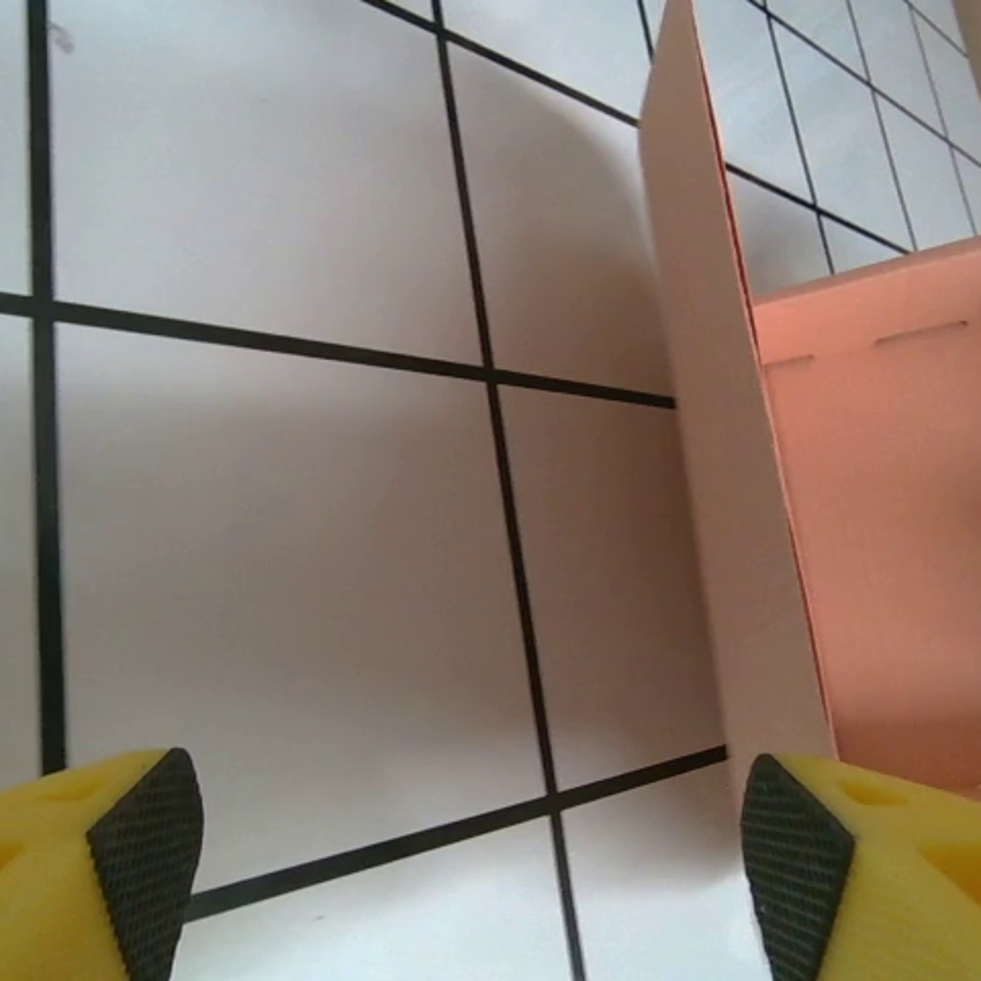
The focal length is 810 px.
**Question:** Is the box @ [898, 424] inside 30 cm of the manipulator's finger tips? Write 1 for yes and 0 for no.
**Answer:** 1

